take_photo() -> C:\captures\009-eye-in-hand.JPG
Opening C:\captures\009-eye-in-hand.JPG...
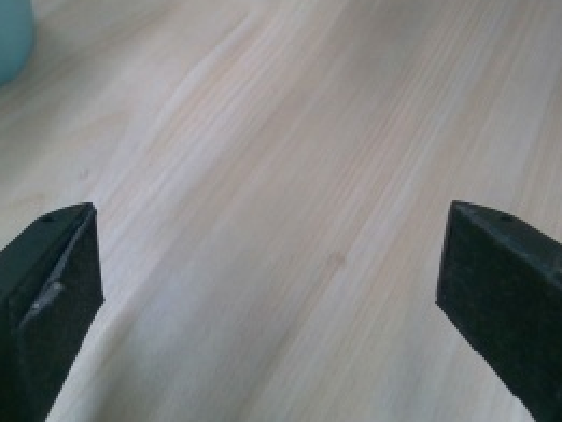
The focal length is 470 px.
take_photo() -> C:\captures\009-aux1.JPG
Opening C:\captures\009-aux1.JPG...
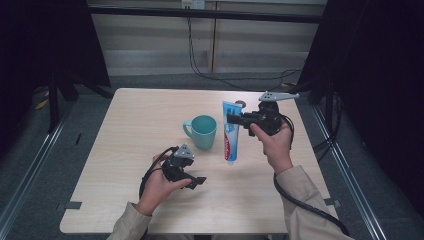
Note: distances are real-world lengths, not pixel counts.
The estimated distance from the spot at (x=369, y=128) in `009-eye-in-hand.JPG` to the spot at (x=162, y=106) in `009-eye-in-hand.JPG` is 8 cm.
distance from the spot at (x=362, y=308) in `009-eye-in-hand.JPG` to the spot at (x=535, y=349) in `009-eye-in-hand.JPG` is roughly 7 cm
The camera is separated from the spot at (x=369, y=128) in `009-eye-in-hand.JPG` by 18 cm.
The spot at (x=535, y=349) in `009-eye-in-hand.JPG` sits 8 cm from the camera.
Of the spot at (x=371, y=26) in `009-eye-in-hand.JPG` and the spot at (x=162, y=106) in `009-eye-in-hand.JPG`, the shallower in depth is the spot at (x=162, y=106) in `009-eye-in-hand.JPG`.
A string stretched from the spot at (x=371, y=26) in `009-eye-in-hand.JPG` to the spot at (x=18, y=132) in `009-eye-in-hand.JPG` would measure 15 cm.
